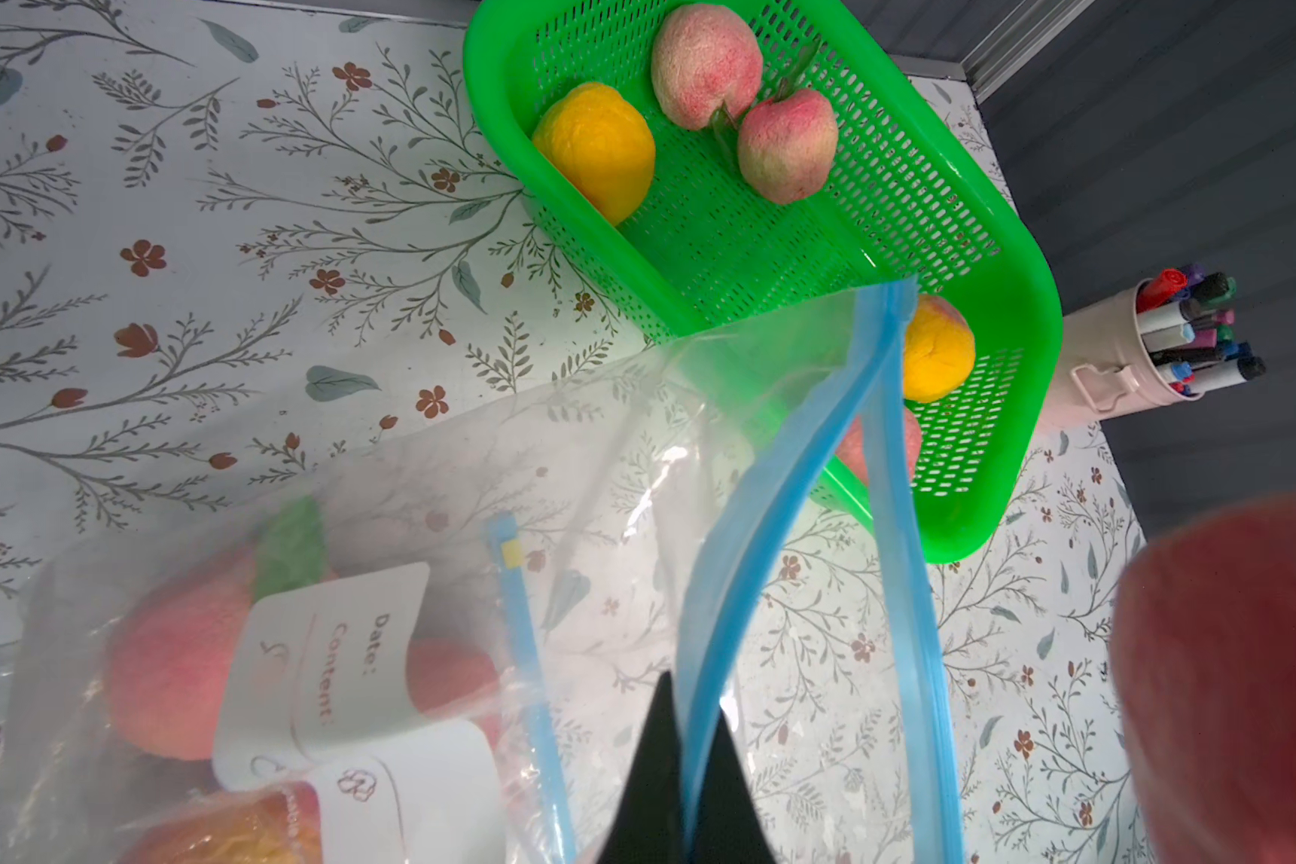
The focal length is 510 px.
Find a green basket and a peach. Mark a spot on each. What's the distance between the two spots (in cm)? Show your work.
Green basket: at (713, 256), depth ≈ 36.7 cm
Peach: at (708, 52), depth ≈ 31.6 cm
Offset across the image ≈ 10.5 cm
Depth offset = 36.7 - 31.6 = 5.1 cm
Total distance = √(offset across the image² + depth offset²) = √(10.5² + 5.1²) = 11.7 cm
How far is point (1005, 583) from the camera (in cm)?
41.7
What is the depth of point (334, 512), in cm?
25.0
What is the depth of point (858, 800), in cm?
32.3
